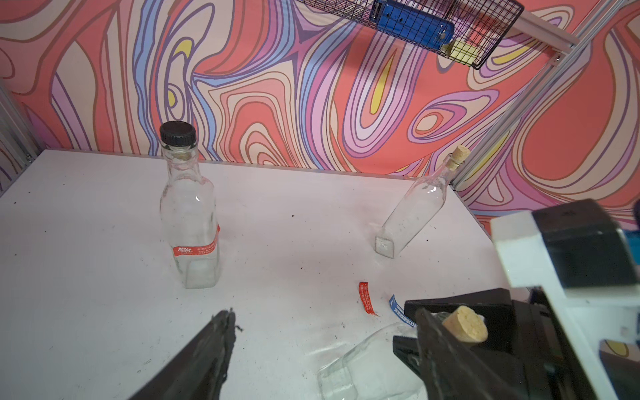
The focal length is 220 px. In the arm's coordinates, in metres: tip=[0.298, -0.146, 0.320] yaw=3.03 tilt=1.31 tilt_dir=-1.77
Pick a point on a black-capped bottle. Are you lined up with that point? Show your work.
Black-capped bottle: pixel (190, 222)
Spot straight below the gripper: below the picture
Gap right in the picture ~ -0.116 m
Gap up in the picture ~ 0.135 m
Picture right, in the arm's axes = (cos(yaw), sin(yaw)) = (cos(3.03), sin(3.03)) = (-0.994, 0.111)
Picture up, in the arm's axes = (-sin(yaw), cos(yaw)) = (-0.111, -0.994)
Move = gap right * picture right + gap up * picture up = -0.116 * (-0.994, 0.111) + 0.135 * (-0.111, -0.994) = (0.100, -0.147) m
Target = tip + move = (0.298, -0.146) + (0.100, -0.147) = (0.398, -0.293) m
Distance to move = sqrt(0.100**2 + (-0.147)**2) = 0.178 m
Lined up (within 0.02 m)? 0.178 >= 0.02, so no
